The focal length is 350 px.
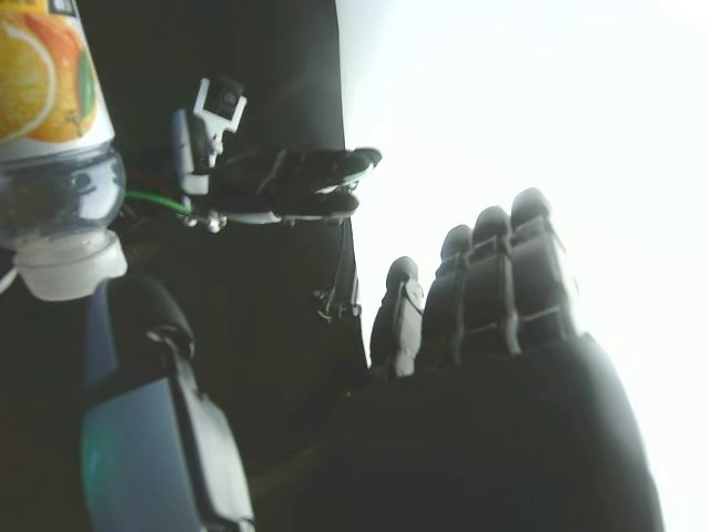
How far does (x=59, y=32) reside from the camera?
10.4 centimetres

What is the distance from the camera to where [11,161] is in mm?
104

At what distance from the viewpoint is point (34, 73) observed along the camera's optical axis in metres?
0.100

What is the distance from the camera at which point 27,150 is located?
106mm

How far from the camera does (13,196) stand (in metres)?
0.110

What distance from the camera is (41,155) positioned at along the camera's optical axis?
10.9 cm

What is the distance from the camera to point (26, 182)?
0.360 ft

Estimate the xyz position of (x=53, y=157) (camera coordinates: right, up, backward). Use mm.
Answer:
(-109, 37, -112)

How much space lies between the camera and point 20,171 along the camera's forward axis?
10.7cm

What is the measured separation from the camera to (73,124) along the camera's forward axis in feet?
0.372
